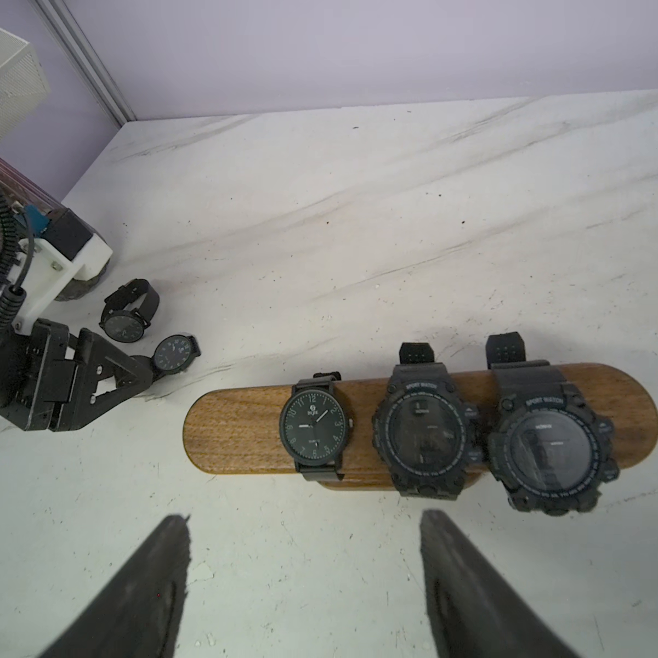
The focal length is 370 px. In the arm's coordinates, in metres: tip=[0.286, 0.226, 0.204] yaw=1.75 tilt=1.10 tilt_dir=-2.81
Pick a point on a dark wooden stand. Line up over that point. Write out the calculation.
Dark wooden stand: at (236, 433)
Where the gripper would land: (383, 575)
Error right in the picture ≈ -0.074 m
Error up in the picture ≈ 0.065 m
Picture right, in the arm's axes = (cos(yaw), sin(yaw)) = (cos(1.75), sin(1.75)) = (-0.178, 0.984)
Picture up, in the arm's axes = (-sin(yaw), cos(yaw)) = (-0.984, -0.178)
Move = error right × picture right + error up × picture up = -0.074 × (-0.178, 0.984) + 0.065 × (-0.984, -0.178) = (-0.051, -0.084) m
Target = tip + move = (0.286, 0.226) + (-0.051, -0.084) = (0.235, 0.142) m
Length of the move = √((-0.051)² + (-0.084)²) = 0.098 m
Already lined up (within 0.02 m)? 0.098 ≥ 0.02, so no
